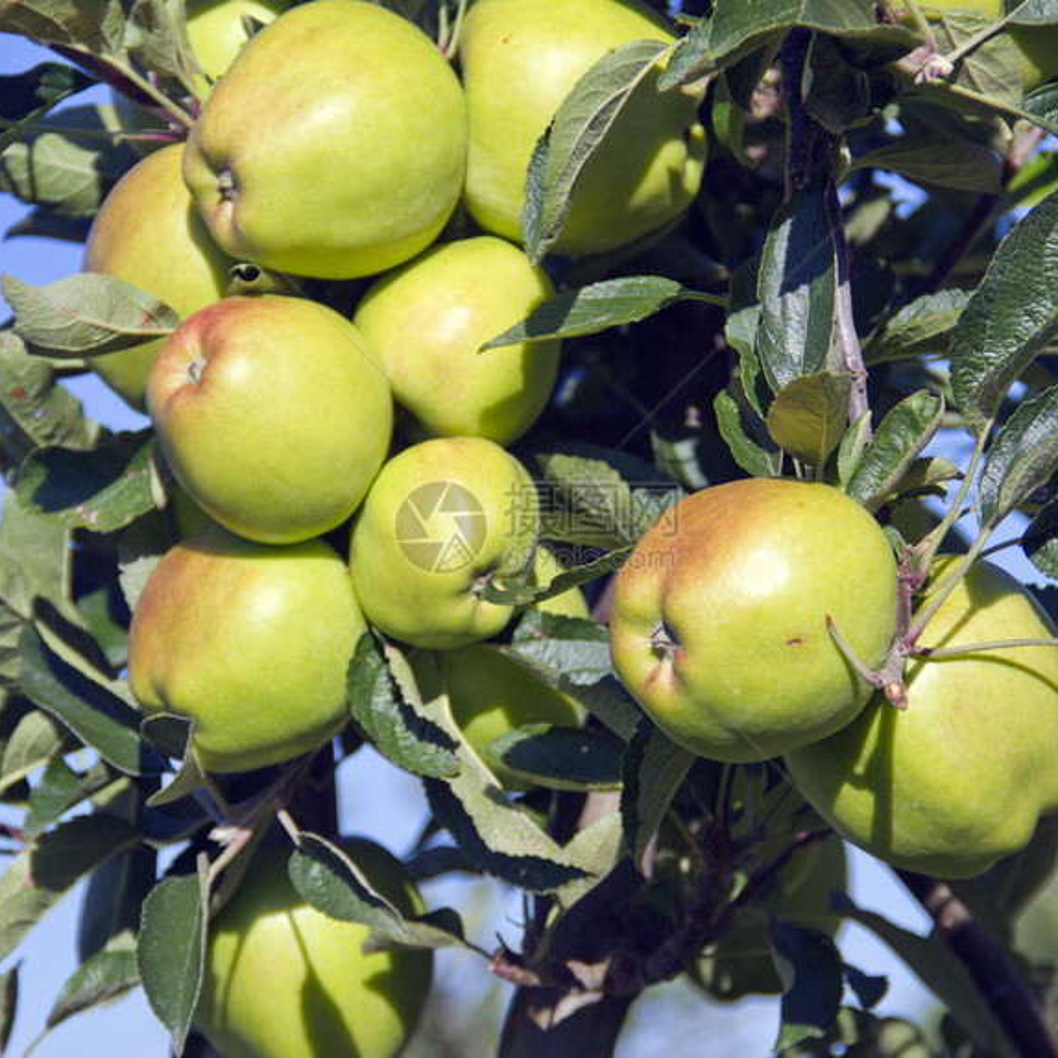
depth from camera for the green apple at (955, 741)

443 millimeters

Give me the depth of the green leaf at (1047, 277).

455 millimeters

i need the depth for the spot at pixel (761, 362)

478 millimeters

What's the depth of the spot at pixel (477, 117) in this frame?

539 millimeters

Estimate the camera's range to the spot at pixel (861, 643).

427 millimeters

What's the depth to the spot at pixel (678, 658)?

433 millimeters

